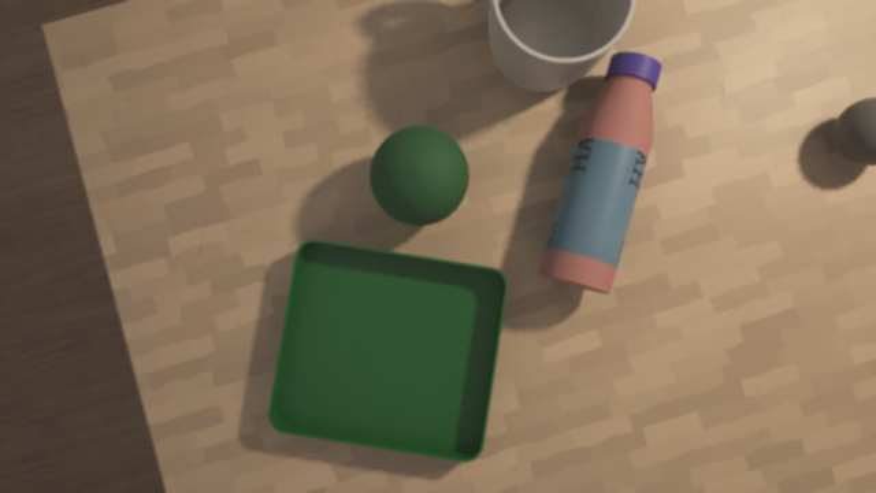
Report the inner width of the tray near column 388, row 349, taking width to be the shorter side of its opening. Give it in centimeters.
11.0cm.
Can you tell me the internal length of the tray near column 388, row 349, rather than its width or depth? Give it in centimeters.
12.2cm.
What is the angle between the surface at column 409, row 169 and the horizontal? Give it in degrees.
9 degrees.
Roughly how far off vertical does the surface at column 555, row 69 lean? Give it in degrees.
0 degrees.
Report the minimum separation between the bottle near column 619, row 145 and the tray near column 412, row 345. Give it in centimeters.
1.8cm.
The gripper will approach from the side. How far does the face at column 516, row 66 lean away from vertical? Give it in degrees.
3 degrees.
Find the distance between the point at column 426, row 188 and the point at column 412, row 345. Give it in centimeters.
10.3cm.
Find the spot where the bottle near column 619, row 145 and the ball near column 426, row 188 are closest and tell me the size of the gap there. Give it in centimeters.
5.3cm.
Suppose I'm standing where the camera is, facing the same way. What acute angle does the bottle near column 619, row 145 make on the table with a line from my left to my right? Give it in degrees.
73 degrees.
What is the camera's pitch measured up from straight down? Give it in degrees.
3 degrees.
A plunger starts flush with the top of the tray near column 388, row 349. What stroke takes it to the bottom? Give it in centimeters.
1.7cm.
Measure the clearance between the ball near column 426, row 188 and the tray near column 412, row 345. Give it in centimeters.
1.7cm.
